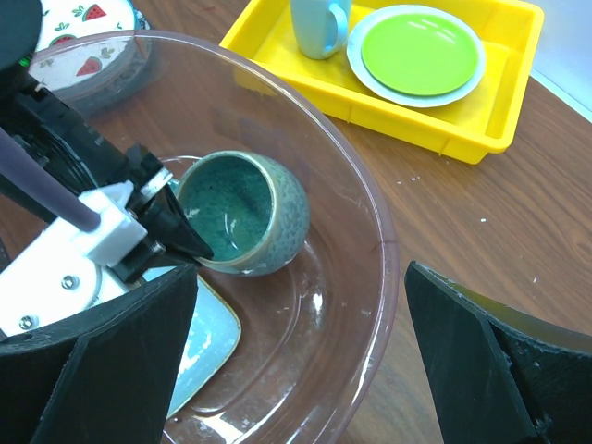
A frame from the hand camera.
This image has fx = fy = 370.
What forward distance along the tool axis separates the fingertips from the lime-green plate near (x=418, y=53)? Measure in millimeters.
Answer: 407 mm
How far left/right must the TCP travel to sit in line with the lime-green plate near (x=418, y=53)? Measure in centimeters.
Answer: right 15.5 cm
